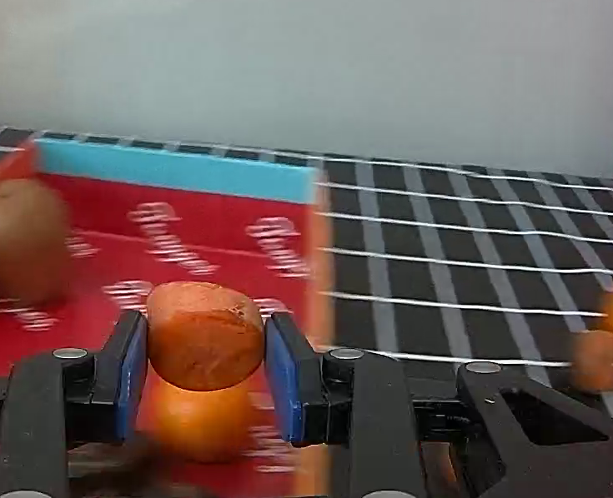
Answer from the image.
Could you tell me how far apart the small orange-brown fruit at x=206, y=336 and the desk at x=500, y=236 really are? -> That's roughly 0.329 metres.
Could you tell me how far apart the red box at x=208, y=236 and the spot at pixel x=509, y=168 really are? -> That's roughly 0.324 metres.
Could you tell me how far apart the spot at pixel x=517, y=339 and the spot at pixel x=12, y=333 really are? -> That's roughly 0.256 metres.
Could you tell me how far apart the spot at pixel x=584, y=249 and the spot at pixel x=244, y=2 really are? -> That's roughly 0.331 metres.
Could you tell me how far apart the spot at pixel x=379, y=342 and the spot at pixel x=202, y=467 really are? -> That's roughly 0.119 metres.
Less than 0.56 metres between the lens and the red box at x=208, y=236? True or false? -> true
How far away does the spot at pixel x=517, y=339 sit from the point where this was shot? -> 0.321 metres.
